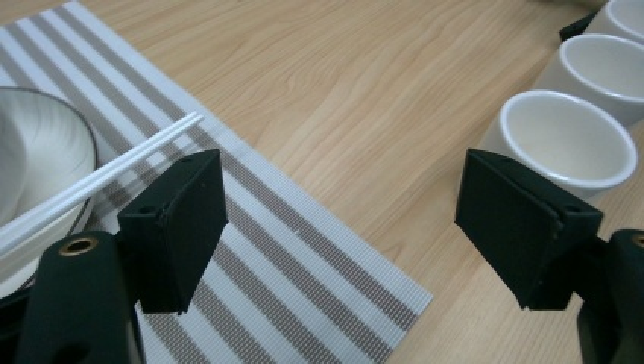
- If I'm looking through this camera, how far away is the surface at (266, 182)? Use centimeters. Tell me briefly.
- Roughly 22.5 centimetres.
- If I'm looking through this camera, how far away is the surface at (201, 222)? Use centimeters. Tell me briefly.
- Roughly 8.8 centimetres.
- If I'm looking through this camera, how far away is the surface at (214, 260)? Use centimeters. Tell me briefly.
- Roughly 19.4 centimetres.
- If I'm looking through this camera, how far away is the surface at (433, 203)? Use centimeters. Tell me briefly.
- Roughly 21.9 centimetres.
- If I'm looking through this camera, how far away is the surface at (511, 44)? Use centimeters. Tell me briefly.
- Roughly 32.2 centimetres.
- If I'm looking through this camera, how far away is the surface at (122, 72)? Use centimeters. Tell me briefly.
- Roughly 28.8 centimetres.
